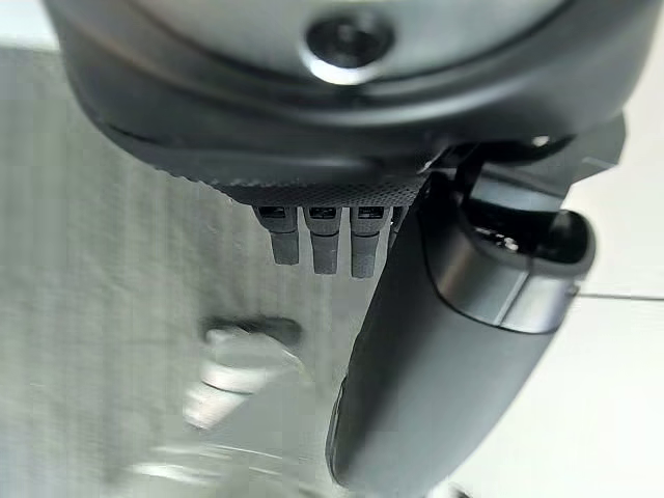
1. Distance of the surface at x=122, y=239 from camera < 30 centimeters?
no
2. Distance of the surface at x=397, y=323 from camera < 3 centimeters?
no
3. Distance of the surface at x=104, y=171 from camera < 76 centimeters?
yes
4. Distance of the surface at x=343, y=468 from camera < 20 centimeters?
yes
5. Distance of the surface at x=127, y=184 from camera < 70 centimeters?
yes
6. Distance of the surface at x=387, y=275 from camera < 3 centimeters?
no
